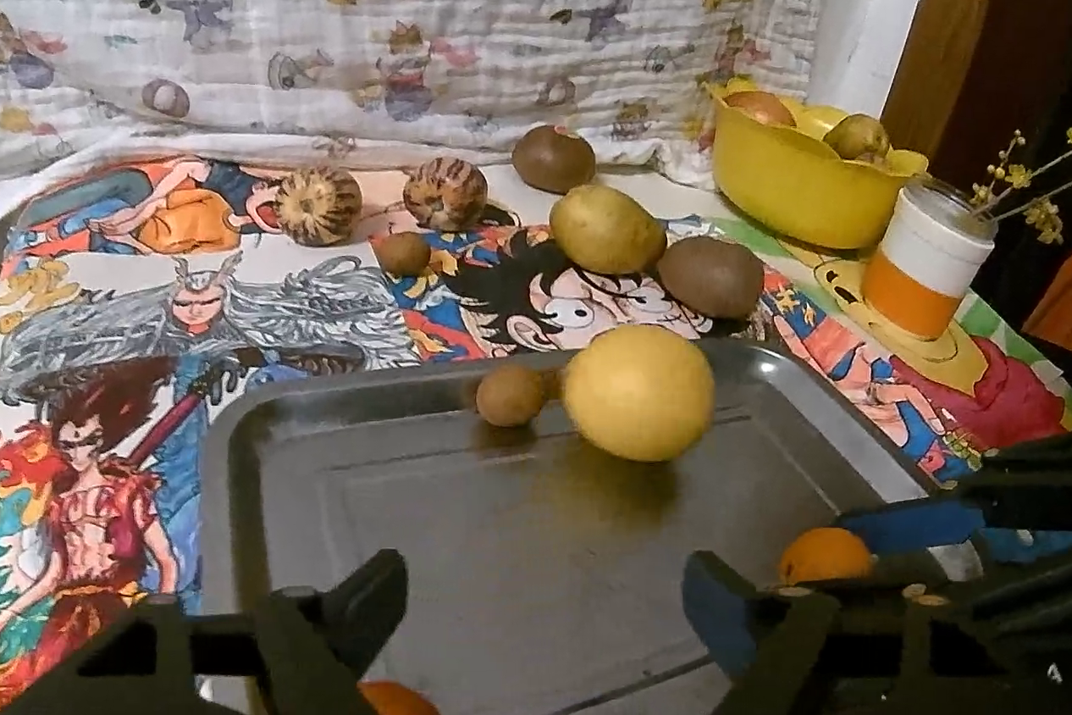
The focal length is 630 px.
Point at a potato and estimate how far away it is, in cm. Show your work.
Pixel: (608, 230)
Edges: (557, 201), (655, 264)
Size in the image = √((655 - 557)² + (264 - 201)²) = 117 px
True size ≈ 7.2 cm
Distance from the camera = focal length × true size / size in the image = 630 × 7.2 / 117 = 38.8 cm
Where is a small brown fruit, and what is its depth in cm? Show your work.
Pixel: (511, 396)
Edges: (475, 394), (544, 398)
Size in the image = √((544 - 475)² + (398 - 394)²) = 69 px
True size ≈ 3.0 cm
Distance from the camera = focal length × true size / size in the image = 630 × 3.0 / 69 = 27.4 cm
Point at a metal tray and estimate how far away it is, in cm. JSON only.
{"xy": [371, 501], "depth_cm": 22.5}
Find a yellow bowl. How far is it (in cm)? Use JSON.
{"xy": [803, 196], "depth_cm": 44.7}
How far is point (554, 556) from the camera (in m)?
0.223
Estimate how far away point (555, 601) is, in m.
0.208
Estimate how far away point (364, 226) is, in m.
0.390
